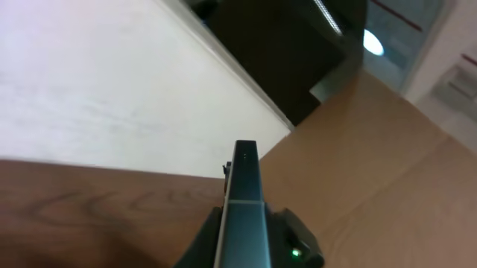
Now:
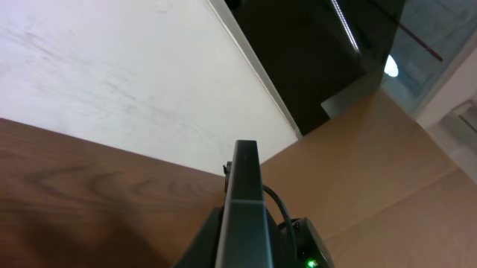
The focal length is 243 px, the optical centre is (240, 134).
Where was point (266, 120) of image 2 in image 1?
[254, 117]
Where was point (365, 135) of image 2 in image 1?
[355, 117]
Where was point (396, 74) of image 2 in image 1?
[381, 52]
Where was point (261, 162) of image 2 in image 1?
[259, 159]
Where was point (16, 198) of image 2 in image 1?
[10, 235]
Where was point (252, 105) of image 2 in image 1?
[237, 105]
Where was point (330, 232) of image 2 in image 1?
[334, 218]
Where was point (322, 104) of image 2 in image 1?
[311, 90]
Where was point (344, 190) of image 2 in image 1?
[342, 174]
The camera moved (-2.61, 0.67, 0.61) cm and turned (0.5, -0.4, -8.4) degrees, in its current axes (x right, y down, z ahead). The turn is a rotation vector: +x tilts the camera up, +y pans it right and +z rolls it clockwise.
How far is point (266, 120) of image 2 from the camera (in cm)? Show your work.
Match in image 1: (254, 117)
Lens distortion: small
Corrected for the turn = (254, 117) rotated by (-0.5, 0.4, 8.4) degrees = (258, 121)
Disparity in x = 258 - 266 = -8 px, too small to triangulate
Depth by eye: about 81.8 cm
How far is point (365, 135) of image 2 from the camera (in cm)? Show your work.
Match in image 1: (355, 117)
Lens distortion: small
Corrected for the turn = (355, 117) rotated by (-0.5, 0.4, 8.4) degrees = (358, 136)
Disparity in x = 358 - 365 = -7 px, too small to triangulate
Depth by eye: about 101.0 cm
